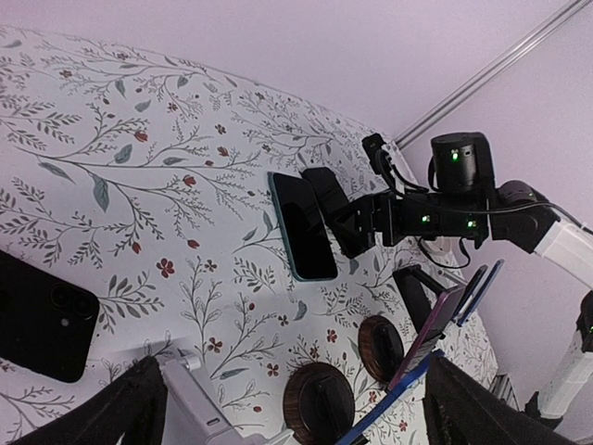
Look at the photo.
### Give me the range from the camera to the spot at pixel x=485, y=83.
~704 mm.

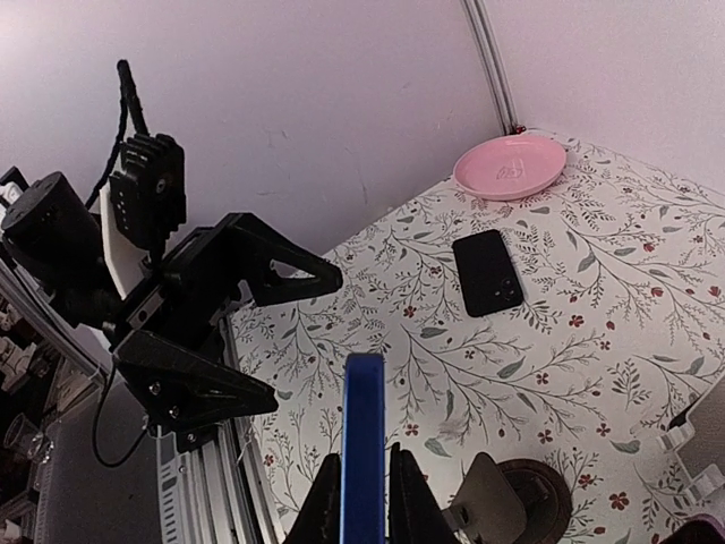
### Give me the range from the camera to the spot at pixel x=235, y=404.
~171 mm.

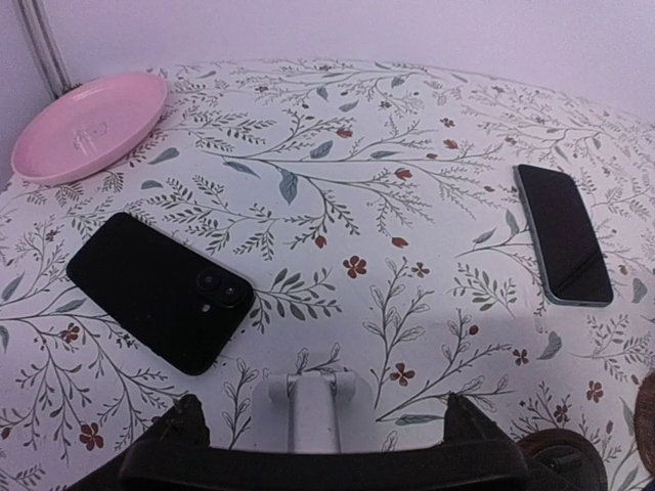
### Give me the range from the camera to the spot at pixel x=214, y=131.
~326 mm.

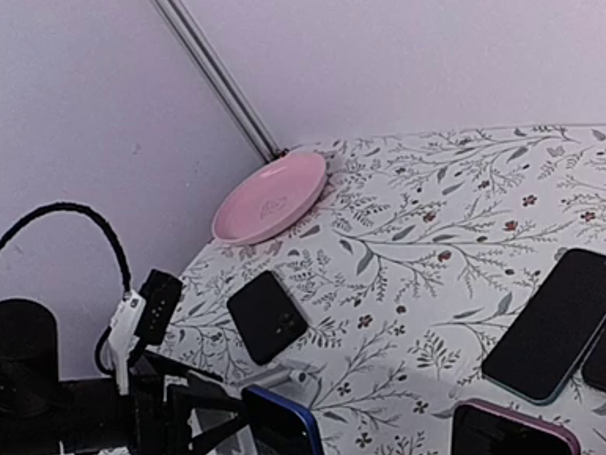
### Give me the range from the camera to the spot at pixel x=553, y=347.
~371 mm.

